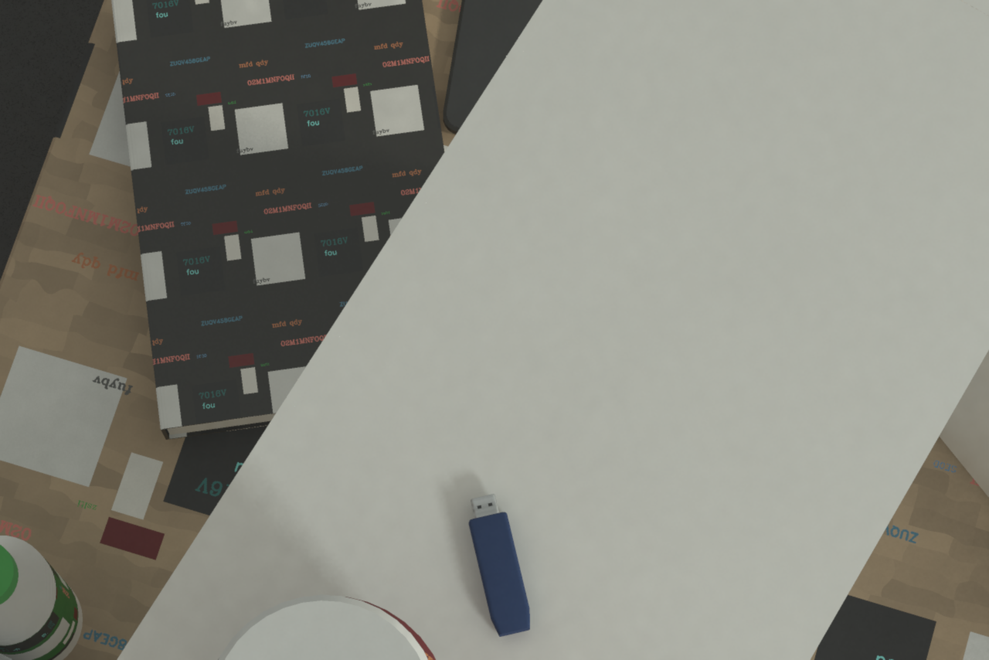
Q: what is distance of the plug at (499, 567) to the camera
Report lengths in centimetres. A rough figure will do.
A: About 86 centimeters
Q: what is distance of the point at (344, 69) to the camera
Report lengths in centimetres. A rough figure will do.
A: About 141 centimeters
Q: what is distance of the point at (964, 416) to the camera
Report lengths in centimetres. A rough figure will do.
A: About 132 centimeters
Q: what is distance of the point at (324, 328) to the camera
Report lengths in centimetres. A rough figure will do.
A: About 137 centimeters
